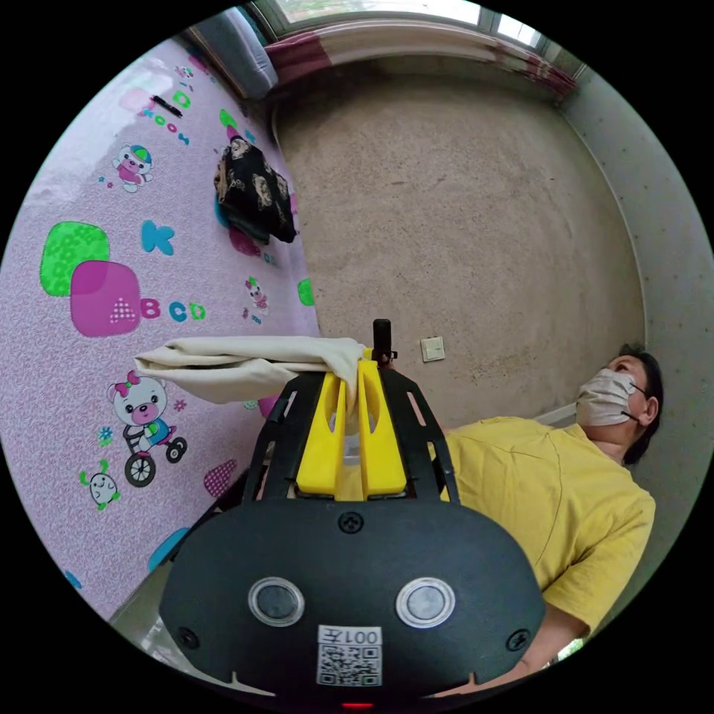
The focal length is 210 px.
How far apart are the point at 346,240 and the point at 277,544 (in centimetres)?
88.4

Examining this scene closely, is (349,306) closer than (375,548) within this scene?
No

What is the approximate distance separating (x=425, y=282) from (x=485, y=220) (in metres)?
0.41

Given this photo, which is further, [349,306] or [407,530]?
[349,306]

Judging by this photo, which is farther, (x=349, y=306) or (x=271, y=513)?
(x=349, y=306)

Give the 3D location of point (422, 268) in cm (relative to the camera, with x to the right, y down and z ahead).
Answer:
(23.8, -36.0, 72.4)

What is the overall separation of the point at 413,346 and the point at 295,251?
2.068 ft

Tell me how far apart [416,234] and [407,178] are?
0.28 meters

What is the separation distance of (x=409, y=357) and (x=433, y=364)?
98mm

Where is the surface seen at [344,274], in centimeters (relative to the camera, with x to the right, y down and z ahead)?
(-5.7, -34.9, 77.4)

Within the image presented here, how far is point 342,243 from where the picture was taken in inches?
29.51

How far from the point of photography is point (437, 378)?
31.12 inches

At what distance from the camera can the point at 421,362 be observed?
775 millimetres

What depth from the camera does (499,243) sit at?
667 millimetres

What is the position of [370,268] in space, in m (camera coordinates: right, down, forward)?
(0.041, -0.360, 0.751)

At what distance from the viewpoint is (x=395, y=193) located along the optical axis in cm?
67.5

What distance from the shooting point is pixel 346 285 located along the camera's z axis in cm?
78.2

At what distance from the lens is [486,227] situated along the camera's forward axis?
2.180 feet

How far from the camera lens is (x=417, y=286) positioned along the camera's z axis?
73.1 cm

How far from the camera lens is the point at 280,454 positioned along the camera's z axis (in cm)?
7.0

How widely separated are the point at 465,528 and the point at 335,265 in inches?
33.77
